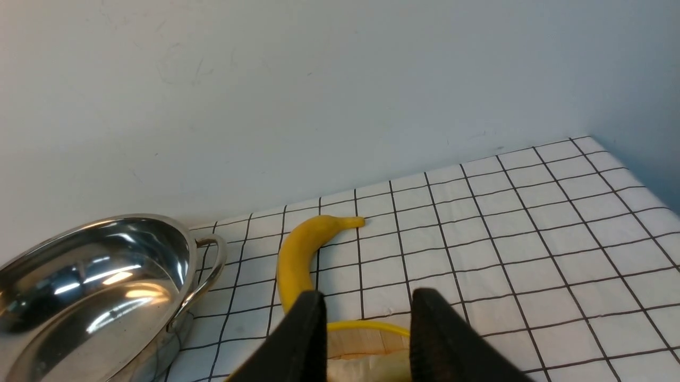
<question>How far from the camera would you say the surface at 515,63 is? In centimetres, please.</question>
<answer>56.4 centimetres</answer>
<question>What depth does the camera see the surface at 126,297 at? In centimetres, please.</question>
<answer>56.7 centimetres</answer>
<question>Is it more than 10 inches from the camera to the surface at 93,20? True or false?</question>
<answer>True</answer>
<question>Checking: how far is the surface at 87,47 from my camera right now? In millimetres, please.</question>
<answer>531 millimetres</answer>
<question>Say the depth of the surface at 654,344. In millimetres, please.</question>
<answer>375 millimetres</answer>
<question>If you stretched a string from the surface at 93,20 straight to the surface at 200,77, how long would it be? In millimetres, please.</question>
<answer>120 millimetres</answer>
